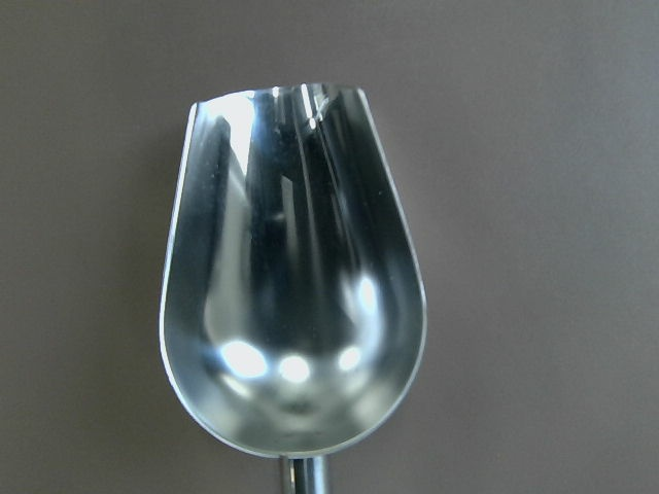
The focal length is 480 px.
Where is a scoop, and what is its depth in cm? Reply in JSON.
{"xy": [293, 301], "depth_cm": 19.4}
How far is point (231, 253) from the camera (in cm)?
19.4
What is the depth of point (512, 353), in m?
0.210
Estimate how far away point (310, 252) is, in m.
0.190
